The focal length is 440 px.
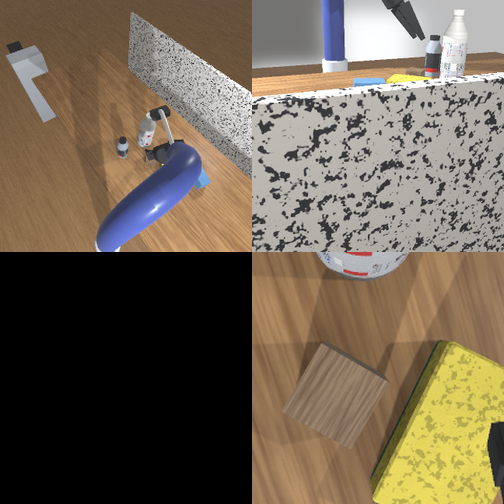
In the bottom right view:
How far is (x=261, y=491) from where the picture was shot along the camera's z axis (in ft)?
0.955

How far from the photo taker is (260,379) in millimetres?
283

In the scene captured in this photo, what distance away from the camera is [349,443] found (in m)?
0.246

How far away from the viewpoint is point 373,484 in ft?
0.891

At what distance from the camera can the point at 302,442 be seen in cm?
28.9

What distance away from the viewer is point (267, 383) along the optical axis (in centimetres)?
28.4

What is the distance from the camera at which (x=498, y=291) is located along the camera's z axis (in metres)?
0.285

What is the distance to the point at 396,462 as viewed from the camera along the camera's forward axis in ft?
0.838
